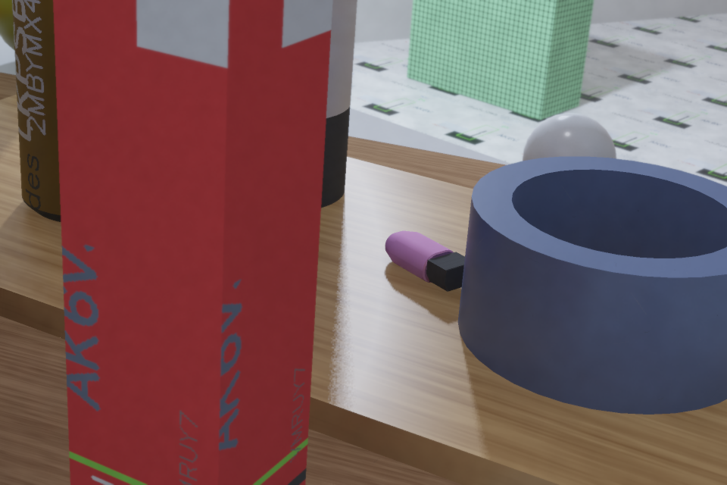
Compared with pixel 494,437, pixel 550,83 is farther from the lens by 2665 mm.
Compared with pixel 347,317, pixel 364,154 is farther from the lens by 185 mm.
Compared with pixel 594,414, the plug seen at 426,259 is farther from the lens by 72 mm.
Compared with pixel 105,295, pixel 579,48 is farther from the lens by 2818 mm.
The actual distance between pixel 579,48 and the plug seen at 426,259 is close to 2721 mm.
